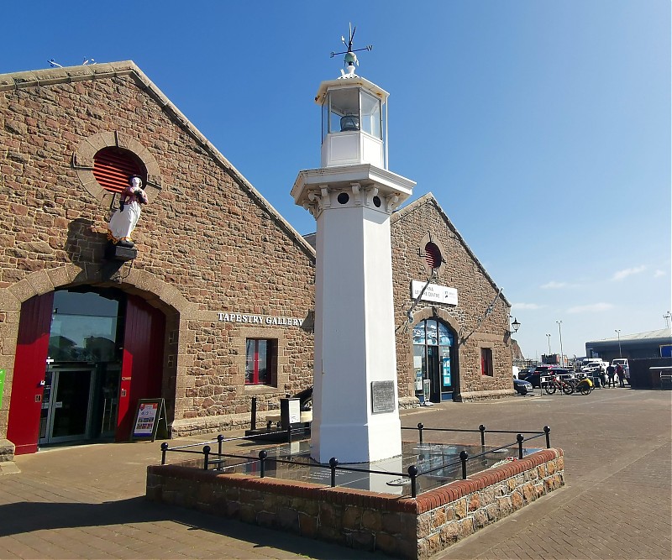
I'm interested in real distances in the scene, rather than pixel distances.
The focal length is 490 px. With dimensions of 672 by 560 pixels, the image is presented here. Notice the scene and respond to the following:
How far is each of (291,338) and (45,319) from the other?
7403 mm

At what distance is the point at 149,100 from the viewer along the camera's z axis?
14352 mm

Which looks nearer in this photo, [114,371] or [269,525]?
[269,525]

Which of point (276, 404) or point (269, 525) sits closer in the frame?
point (269, 525)

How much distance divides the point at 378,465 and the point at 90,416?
32.1 ft

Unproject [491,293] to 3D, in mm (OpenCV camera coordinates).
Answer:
(9143, 789, 29000)

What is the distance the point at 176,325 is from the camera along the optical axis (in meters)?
14.1

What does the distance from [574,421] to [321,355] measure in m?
11.8

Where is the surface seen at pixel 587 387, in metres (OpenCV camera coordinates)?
(15.26, 6.52, 29.98)

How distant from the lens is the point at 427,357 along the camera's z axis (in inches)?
933

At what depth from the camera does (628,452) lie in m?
10.4

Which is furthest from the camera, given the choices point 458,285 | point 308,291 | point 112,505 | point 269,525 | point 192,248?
point 458,285

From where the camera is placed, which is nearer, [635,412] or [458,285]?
[635,412]

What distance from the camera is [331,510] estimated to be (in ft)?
18.0

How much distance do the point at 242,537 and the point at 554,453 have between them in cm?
489

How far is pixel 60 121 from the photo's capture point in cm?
1236

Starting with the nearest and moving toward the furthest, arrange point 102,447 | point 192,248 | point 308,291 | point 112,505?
point 112,505
point 102,447
point 192,248
point 308,291

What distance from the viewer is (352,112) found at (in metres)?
8.65

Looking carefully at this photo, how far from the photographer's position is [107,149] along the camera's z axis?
13336mm

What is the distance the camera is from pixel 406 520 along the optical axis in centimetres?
496

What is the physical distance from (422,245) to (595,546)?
19524 mm

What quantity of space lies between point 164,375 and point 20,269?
15.4 ft

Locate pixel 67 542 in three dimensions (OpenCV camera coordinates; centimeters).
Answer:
(-301, 295, 554)
